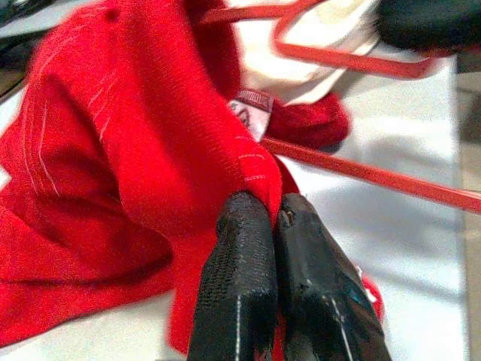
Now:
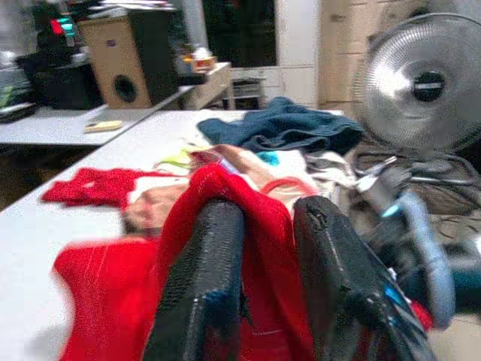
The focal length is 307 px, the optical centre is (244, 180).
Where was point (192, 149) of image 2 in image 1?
out of view
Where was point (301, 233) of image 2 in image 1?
on the gripper
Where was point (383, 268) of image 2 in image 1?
on the gripper
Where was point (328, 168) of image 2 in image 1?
out of view
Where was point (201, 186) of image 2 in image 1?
moved
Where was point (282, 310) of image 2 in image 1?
moved
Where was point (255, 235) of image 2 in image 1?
on the gripper
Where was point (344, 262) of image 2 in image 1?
on the gripper
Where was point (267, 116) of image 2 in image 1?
out of view
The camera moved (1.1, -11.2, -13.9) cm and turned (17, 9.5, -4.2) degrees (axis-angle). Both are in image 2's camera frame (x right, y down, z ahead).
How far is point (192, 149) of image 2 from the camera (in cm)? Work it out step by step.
Match in image 1: out of view, so can't triangulate
Depth by eye ≈ 77.7 cm
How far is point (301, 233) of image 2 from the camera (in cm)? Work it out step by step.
Match in image 1: it moves with the camera, so can't triangulate
Depth by eye ≈ 8.1 cm
